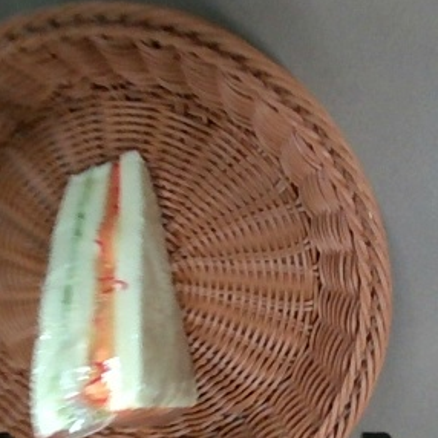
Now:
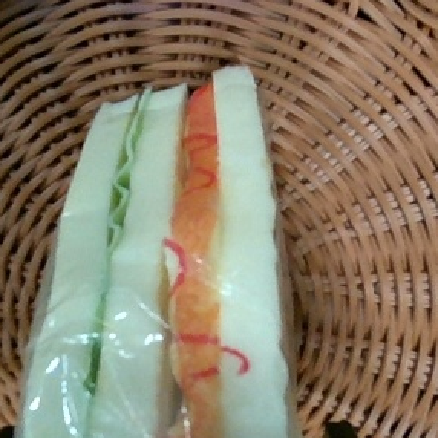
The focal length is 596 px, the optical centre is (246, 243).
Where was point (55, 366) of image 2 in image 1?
[52, 296]
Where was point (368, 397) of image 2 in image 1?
[235, 321]
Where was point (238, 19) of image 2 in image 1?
[149, 128]
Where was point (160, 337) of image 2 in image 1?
[95, 281]
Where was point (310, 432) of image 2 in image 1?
[207, 341]
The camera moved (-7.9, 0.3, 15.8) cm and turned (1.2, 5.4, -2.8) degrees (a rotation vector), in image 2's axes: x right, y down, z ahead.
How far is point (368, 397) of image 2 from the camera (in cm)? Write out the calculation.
In image 1: (235, 321)
Lens distortion: small
Without the rotation = (235, 321) rotated by (-1.2, -5.4, 2.8) degrees = (174, 332)
Disparity in x = 174 - 368 = -194 px
Pixels from centre = 174 - 246 = -72 px
Depth = (focal length · move right - pixels from centre · move ahead) / disparity = (596 · (-7.9) - (-72) · 15.8) / (-194) = (-4708.4 - (-1137.6)) / (-194) = -3570.8 / (-194) = 18.4 cm
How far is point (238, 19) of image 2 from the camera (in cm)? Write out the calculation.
In image 1: (149, 128)
Lens distortion: small
Without the rotation = (149, 128) rotated by (-1.2, -5.4, 2.8) degrees = (96, 133)
Disparity in x = 96 - 238 = -142 px
Pixels from centre = 96 - 246 = -150 px
Depth = (focal length · move right - pixels from centre · move ahead) / disparity = (596 · (-7.9) - (-150) · 15.8) / (-142) = (-4708.4 - (-2370)) / (-142) = -2338.4 / (-142) = 16.5 cm
